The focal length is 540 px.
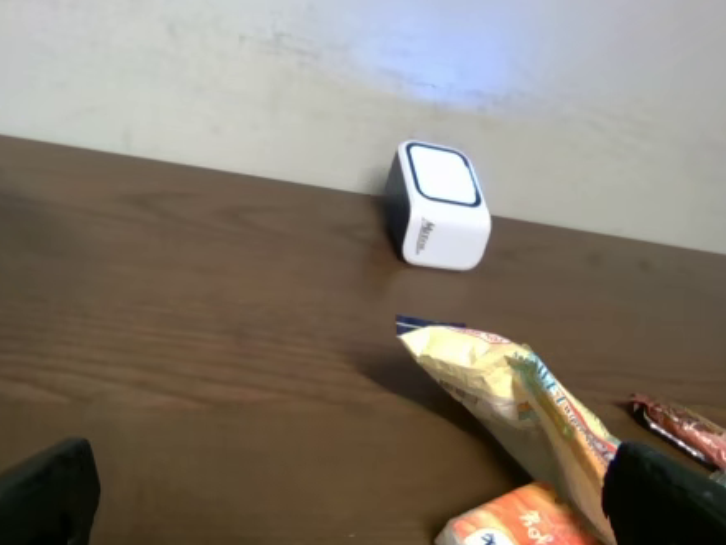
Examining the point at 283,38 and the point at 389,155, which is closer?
the point at 283,38

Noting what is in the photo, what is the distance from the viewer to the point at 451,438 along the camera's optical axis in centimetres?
34.7

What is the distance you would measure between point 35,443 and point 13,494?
0.228 m

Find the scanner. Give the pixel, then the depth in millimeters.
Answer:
(443,228), 508 millimeters

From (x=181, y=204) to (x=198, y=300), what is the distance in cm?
14.8

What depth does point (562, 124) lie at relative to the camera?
65.0 cm

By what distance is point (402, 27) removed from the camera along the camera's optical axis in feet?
1.814

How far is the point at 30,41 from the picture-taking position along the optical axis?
0.489 metres

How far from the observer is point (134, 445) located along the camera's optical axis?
27.7 centimetres

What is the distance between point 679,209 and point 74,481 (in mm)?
842

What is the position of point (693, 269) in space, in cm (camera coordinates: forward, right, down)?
(74.7, 45.7, -0.4)

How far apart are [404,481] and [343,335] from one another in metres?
0.129

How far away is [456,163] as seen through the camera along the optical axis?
56.1cm

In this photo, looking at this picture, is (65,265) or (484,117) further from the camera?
(484,117)

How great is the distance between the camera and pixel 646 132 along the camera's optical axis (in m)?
0.681

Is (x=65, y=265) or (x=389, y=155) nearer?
(x=65, y=265)

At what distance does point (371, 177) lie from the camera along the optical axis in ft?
2.083

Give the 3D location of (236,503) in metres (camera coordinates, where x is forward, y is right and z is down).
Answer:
(0.267, -0.064, 0.117)
